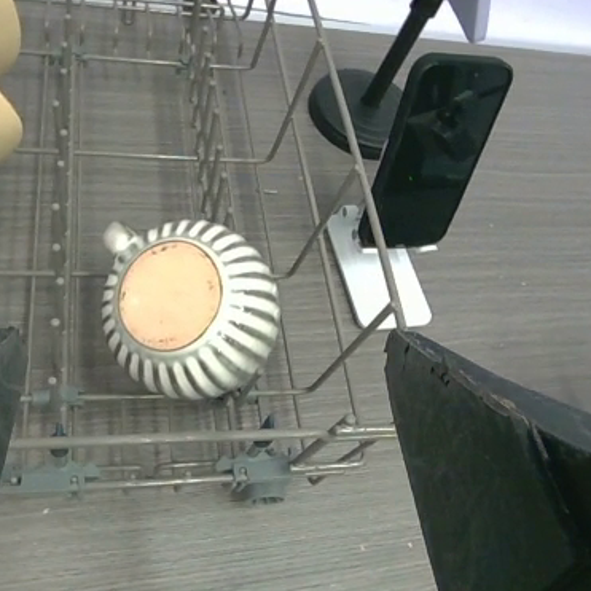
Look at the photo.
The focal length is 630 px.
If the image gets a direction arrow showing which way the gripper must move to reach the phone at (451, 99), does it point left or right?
right
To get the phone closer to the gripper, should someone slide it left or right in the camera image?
left
